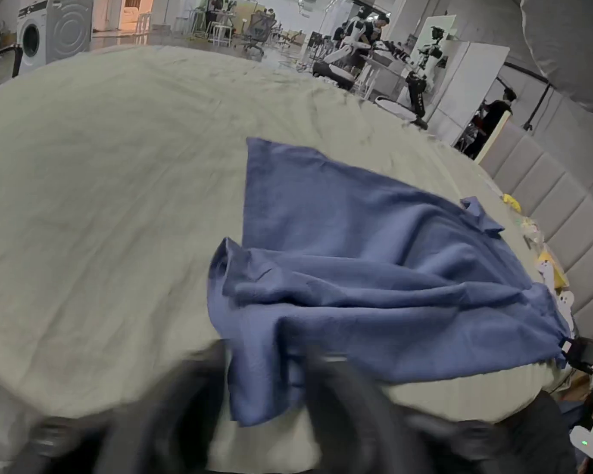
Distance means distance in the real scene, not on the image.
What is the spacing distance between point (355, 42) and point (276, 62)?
1.68 metres

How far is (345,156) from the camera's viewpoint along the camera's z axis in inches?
14.93

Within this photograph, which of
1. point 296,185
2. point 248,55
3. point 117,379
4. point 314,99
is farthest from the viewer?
point 248,55

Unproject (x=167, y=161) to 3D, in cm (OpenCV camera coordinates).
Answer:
(-13.4, -8.0, 22.6)

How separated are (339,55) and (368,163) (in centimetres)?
401.4

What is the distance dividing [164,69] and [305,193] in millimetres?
520

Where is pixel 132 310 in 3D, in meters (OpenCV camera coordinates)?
(-0.102, 0.047, 0.127)

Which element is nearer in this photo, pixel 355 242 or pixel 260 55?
pixel 355 242

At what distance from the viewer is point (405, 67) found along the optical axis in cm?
229.8

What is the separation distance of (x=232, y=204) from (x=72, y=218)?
14.5 centimetres

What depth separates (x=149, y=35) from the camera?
3594 millimetres

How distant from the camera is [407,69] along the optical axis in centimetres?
231.7

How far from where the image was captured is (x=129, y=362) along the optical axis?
107 mm

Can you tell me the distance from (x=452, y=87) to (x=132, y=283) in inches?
156.81

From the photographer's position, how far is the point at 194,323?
0.14 meters

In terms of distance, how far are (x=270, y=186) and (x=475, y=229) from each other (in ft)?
1.33

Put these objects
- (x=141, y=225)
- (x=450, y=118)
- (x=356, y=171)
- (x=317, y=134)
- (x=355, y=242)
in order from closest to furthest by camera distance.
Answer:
(x=141, y=225), (x=355, y=242), (x=356, y=171), (x=317, y=134), (x=450, y=118)

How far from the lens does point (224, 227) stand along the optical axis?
0.20 metres

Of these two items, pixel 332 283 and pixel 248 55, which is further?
pixel 248 55

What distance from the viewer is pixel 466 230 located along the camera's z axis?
1.228 ft

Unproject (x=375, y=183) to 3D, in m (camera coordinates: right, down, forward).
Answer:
(0.114, -0.076, 0.338)

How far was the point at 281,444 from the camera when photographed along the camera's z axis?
11.1 cm

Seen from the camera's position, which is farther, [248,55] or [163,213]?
[248,55]
